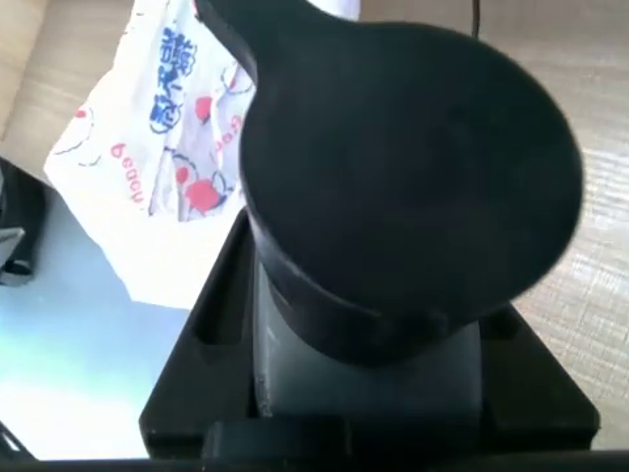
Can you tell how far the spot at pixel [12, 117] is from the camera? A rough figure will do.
Roughly 69 centimeters.

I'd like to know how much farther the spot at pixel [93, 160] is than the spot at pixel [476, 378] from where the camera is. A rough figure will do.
About 35 centimeters.

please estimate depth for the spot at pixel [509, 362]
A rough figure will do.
About 8 centimeters.

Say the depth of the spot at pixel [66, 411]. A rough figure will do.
About 159 centimeters.

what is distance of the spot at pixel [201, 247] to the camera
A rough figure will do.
I'd say 36 centimeters.

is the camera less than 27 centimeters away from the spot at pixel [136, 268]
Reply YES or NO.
NO

